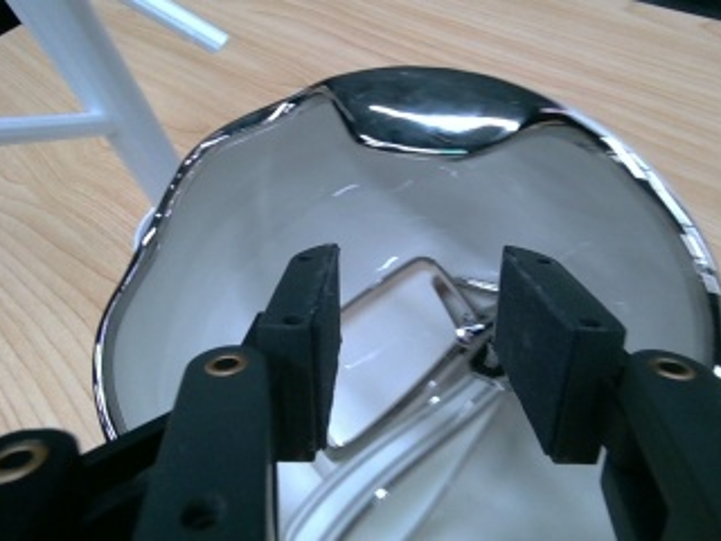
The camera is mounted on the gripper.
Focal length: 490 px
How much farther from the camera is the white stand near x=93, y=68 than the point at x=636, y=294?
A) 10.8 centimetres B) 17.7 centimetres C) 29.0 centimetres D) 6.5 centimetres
D
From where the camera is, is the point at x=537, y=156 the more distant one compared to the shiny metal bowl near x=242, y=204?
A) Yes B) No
B
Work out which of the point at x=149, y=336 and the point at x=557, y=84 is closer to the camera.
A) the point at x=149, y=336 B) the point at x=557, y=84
A
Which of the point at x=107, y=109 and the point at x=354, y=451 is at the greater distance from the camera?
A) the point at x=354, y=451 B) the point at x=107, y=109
B
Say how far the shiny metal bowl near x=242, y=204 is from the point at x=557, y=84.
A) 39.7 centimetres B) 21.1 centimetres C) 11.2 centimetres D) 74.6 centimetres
B
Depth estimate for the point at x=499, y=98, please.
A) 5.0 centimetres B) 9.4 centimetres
B
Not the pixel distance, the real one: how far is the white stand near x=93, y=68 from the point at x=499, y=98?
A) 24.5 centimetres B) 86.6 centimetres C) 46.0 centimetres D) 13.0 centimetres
D
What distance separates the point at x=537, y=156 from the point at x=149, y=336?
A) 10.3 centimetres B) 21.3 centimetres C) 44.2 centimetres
A
